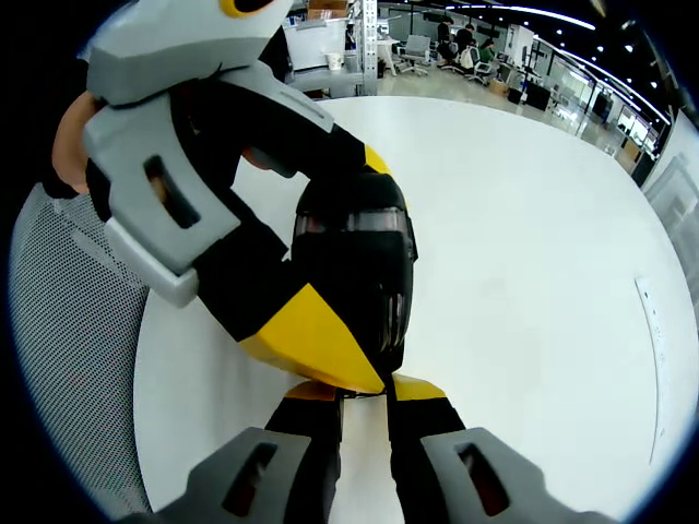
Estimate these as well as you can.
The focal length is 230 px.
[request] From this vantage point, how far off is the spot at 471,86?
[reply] 278.4 centimeters.
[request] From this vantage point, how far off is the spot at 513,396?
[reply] 10.7 centimeters.
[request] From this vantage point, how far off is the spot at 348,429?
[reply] 10.7 centimeters.
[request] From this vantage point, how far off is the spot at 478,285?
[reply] 14.9 centimeters.
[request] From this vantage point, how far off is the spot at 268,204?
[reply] 20.3 centimeters.
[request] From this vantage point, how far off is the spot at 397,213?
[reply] 7.8 centimeters.
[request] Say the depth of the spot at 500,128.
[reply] 29.7 centimeters.
